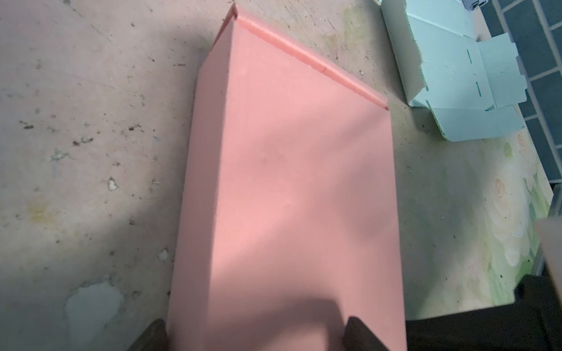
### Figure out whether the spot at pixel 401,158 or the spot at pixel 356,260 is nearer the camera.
That's the spot at pixel 356,260.

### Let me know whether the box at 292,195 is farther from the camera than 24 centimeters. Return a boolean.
False

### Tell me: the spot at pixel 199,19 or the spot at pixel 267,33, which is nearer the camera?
The spot at pixel 267,33 is nearer.

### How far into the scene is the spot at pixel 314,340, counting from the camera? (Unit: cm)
The depth is 8.9 centimeters.

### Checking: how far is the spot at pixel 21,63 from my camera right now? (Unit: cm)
Close to 9.0 centimeters.

